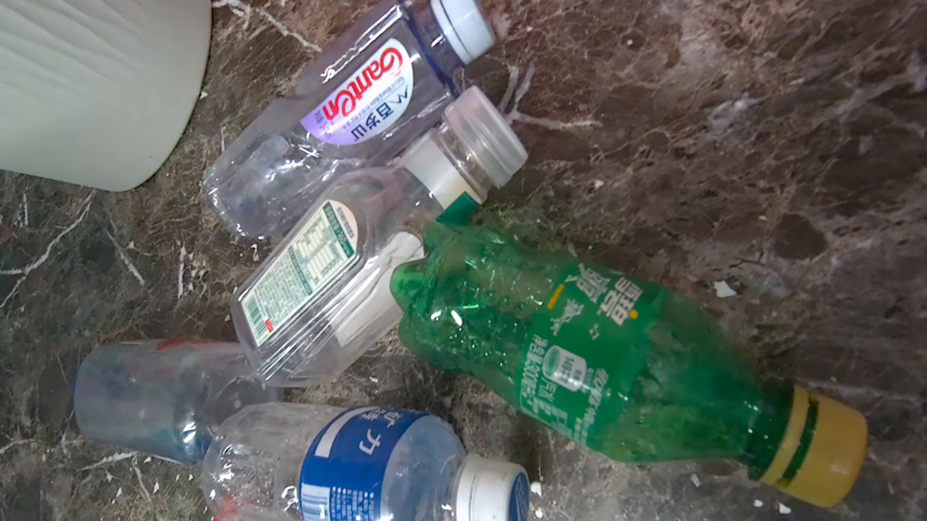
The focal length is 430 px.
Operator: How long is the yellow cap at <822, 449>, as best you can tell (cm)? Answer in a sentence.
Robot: The true length of the yellow cap at <822, 449>, not its pixel size, is 3 cm.
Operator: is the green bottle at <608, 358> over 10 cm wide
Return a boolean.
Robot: false
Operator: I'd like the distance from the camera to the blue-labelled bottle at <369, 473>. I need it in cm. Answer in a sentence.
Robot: The blue-labelled bottle at <369, 473> is at a depth of 17 cm.
